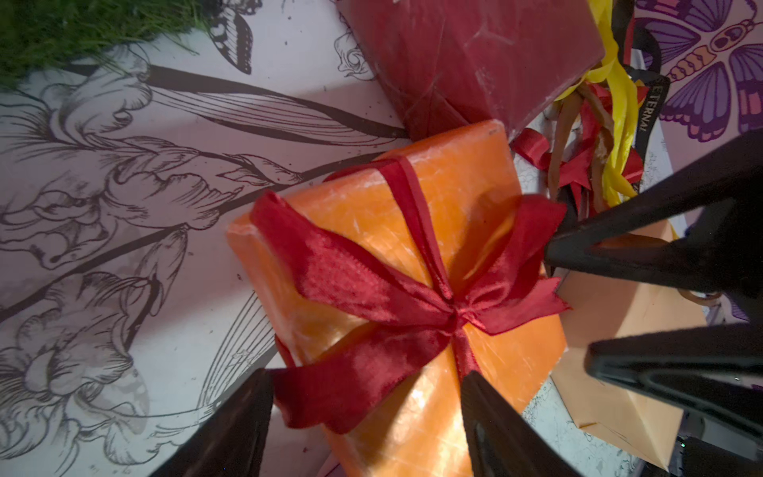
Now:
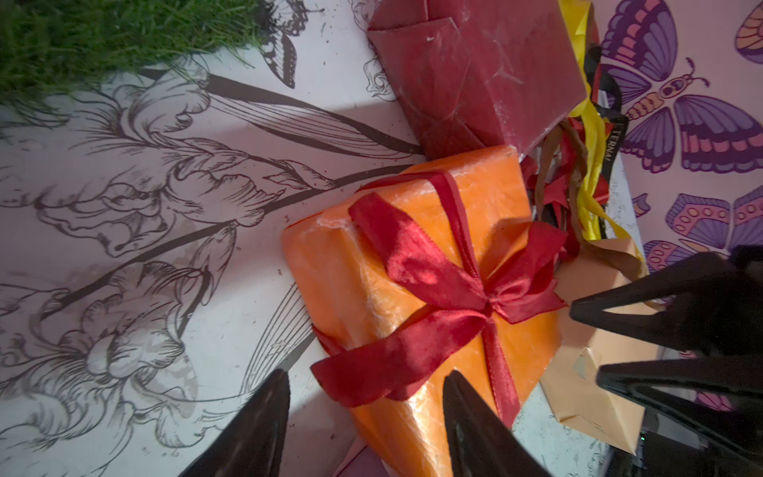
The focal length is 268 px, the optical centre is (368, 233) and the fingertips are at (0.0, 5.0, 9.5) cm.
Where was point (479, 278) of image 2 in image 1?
[445, 284]
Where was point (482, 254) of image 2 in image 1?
[455, 253]
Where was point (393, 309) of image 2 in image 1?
[324, 328]
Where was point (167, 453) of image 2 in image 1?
[118, 470]
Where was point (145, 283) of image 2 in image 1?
[85, 295]
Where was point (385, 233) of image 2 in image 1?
[291, 244]
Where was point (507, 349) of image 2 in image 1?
[490, 363]
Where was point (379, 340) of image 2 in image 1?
[309, 364]
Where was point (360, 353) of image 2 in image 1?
[298, 374]
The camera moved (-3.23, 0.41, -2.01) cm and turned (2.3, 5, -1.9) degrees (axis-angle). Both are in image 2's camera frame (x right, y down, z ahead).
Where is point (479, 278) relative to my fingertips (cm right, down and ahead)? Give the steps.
Same point in image 1: (445, 284)
Lens distortion: small
With the camera's turn undone = (445, 284) rotated by (-2.3, -5, 1.9) degrees = (419, 296)
Disparity in x = 419 − 479 = -60 px
Pixels from centre = 419 − 368 = 51 px
Depth = (focal length × move right − pixels from centre × move ahead) / disparity = (268 × (-3.23) − 51 × (-2.01)) / (-60) = (-865.64 − (-102.51)) / (-60) = -763.13 / (-60) = 12.7 cm
Right of the camera = (x − centre x) × depth / focal length = (479 − 368) × 12.7 / 268 = 5.3 cm
Down from the camera = (y − centre y) × depth / focal length = (278 − 233) × 12.7 / 268 = 2.1 cm
From the fingertips = (right, down, depth) − fingertips = (5.3, 2.1, 12.7) − (0.0, 5.0, 9.5) = (5.3, -2.9, 3.2) cm
Between the fingers? no
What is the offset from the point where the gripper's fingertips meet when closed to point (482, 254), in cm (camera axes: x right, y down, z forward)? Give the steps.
Same point in image 1: (455, 253)
Lens distortion: small
With the camera's turn undone = (455, 253) rotated by (-2.3, -5, 1.9) degrees = (429, 266)
Disparity in x = 429 − 482 = -53 px
Pixels from centre = 429 − 368 = 61 px
Depth = (focal length × move right − pixels from centre × move ahead) / disparity = (268 × (-3.23) − 61 × (-2.01)) / (-53) = (-865.64 − (-122.61)) / (-53) = -743.03 / (-53) = 14.0 cm
Right of the camera = (x − centre x) × depth / focal length = (482 − 368) × 14.0 / 268 = 6.0 cm
Down from the camera = (y − centre y) × depth / focal length = (254 − 233) × 14.0 / 268 = 1.1 cm
From the fingertips = (right, down, depth) − fingertips = (6.0, 1.1, 14.0) − (0.0, 5.0, 9.5) = (6.0, -3.9, 4.5) cm
Between the fingers? no
